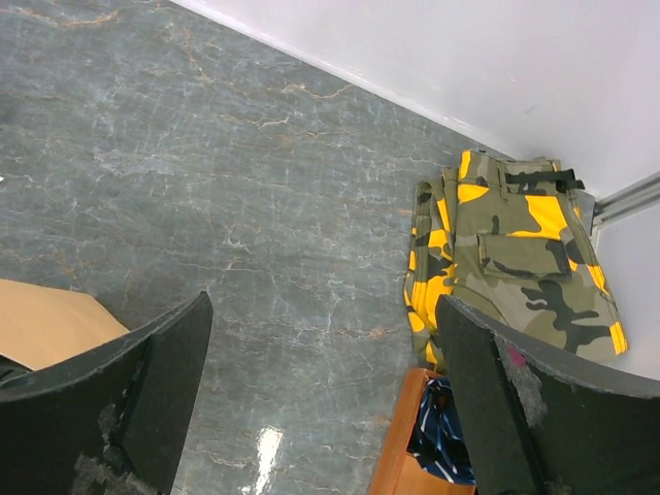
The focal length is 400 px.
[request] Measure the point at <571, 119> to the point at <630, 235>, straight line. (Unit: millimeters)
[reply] Approx. 204 millimeters.
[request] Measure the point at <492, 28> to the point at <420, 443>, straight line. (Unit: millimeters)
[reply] Approx. 476 millimeters.
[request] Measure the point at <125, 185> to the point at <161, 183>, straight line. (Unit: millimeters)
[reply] Approx. 42 millimeters.
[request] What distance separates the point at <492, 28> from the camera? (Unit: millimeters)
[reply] Approx. 469 millimeters.
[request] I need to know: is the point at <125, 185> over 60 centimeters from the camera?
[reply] No.
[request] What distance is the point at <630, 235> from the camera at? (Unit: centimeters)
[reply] Approx. 59.2 centimeters.
